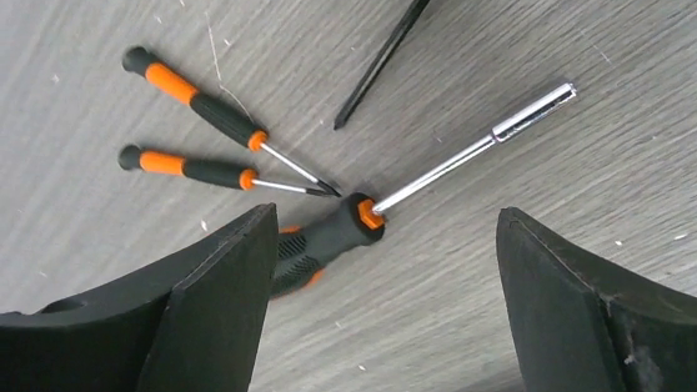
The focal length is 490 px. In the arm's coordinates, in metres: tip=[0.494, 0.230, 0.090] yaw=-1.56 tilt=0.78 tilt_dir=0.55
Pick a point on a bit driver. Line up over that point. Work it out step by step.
Bit driver: at (412, 185)
Where the gripper would land: (464, 167)
Gap right in the image ~ -0.023 m
Gap up in the image ~ -0.010 m
Image right, in the arm's axes = (cos(yaw), sin(yaw)) = (cos(-1.56), sin(-1.56)) = (0.011, -1.000)
Image up, in the arm's axes = (-sin(yaw), cos(yaw)) = (1.000, 0.011)
Move = gap right * image right + gap up * image up = -0.023 * (0.011, -1.000) + (-0.010) * (1.000, 0.011) = (-0.010, 0.023) m
Target = tip + move = (0.494, 0.230) + (-0.010, 0.023) = (0.484, 0.253) m
Distance to move = sqrt((-0.010)**2 + 0.023**2) = 0.025 m
Lined up before the move (within 0.02 m)? 0.025 >= 0.02, so no
